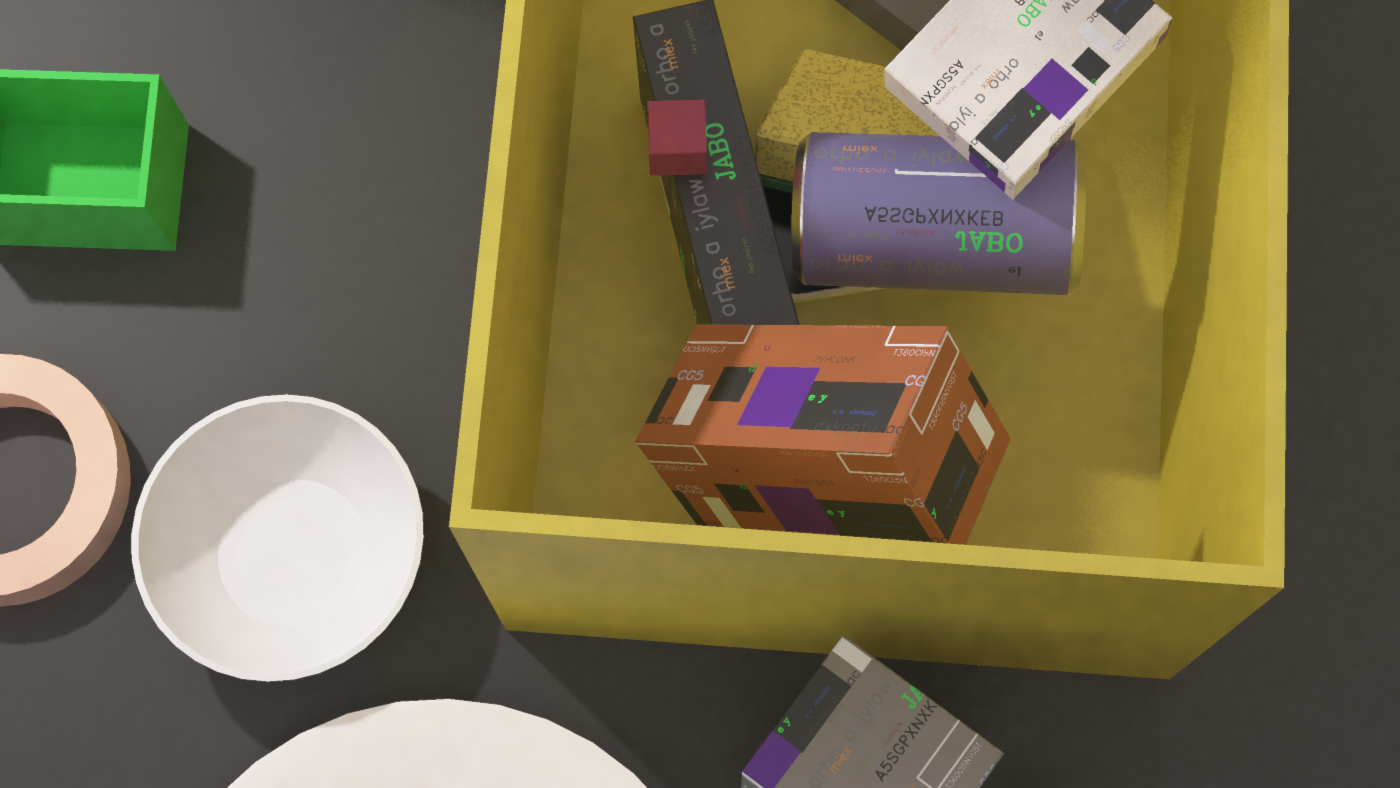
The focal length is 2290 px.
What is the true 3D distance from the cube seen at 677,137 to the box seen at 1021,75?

148 mm.

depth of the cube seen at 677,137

971 mm.

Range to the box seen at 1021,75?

928 mm.

